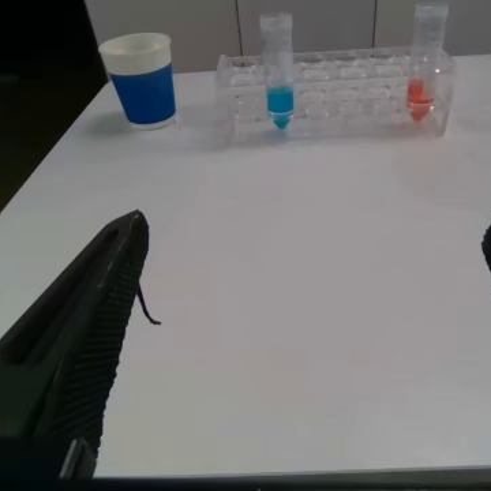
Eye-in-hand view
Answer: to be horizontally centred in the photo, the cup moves right.
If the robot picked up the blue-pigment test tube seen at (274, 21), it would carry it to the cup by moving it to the left in the frame.
